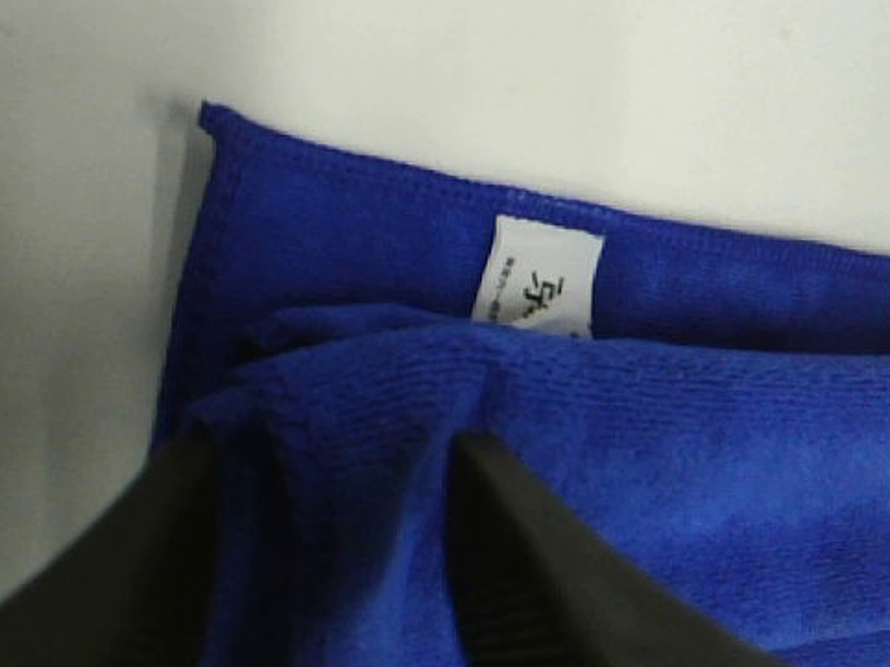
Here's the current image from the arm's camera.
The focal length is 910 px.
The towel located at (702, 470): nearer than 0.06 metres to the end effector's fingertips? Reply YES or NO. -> NO
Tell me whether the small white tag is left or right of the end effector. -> right
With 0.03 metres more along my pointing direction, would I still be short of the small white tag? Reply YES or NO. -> YES
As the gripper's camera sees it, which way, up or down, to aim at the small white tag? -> up
